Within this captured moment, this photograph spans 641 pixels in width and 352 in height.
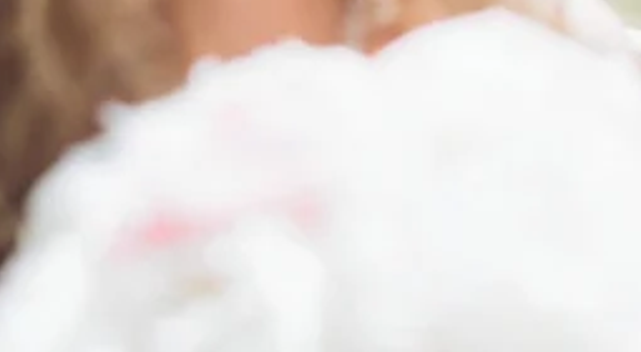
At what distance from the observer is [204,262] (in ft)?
2.19

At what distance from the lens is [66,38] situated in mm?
769

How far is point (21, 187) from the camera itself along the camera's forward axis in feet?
2.48

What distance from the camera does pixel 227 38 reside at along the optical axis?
794 mm

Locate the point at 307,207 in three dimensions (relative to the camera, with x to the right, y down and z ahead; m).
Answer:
(-0.01, 0.01, 0.69)

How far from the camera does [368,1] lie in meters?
0.82

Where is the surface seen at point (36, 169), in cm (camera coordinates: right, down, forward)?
(-12, 0, 76)

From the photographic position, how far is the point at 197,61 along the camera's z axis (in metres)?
0.78

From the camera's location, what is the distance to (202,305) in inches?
26.0

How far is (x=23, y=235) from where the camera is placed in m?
0.74

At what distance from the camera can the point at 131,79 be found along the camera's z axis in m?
0.77

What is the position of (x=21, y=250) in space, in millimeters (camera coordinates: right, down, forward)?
(-127, 32, 730)
